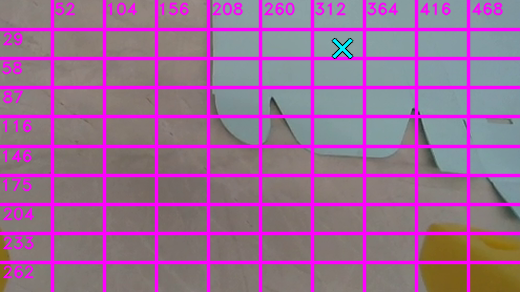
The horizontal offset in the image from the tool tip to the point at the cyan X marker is 0.100 meters to the right.
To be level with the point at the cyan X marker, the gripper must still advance 0.228 meters.
